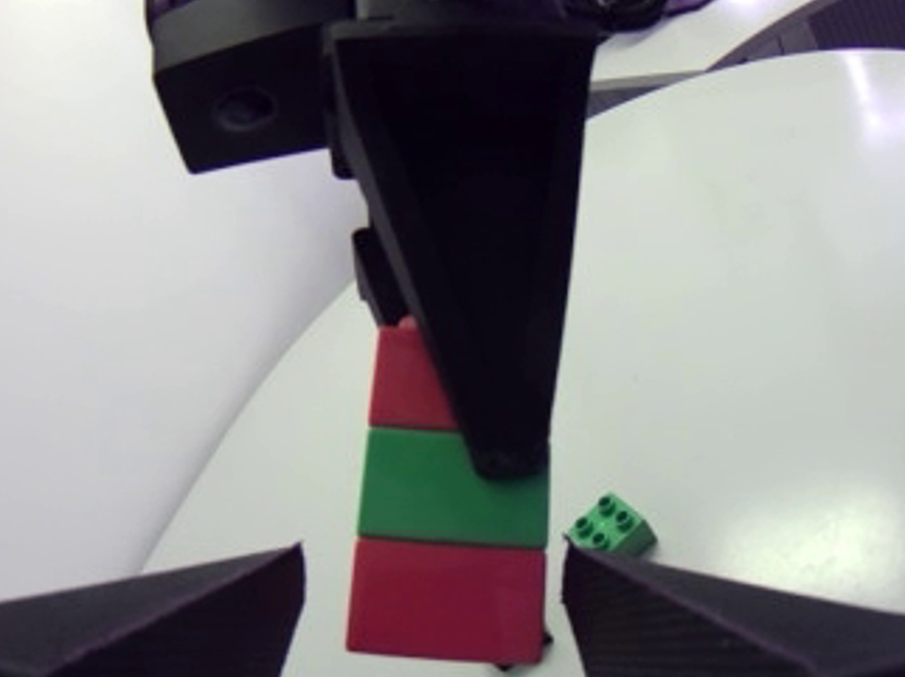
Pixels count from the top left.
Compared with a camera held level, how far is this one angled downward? Roughly 25 deg
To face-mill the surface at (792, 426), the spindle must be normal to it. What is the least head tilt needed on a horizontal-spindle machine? Roughly 90 deg
